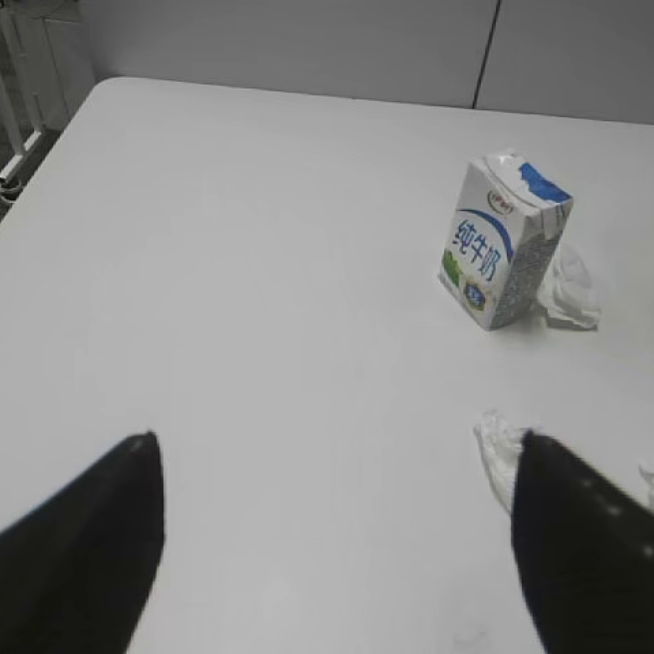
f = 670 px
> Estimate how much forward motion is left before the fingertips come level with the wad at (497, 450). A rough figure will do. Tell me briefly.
About 255 millimeters along the axis.
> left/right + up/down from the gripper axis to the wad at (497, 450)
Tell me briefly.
Shift 101 millimeters to the right and 154 millimeters down.
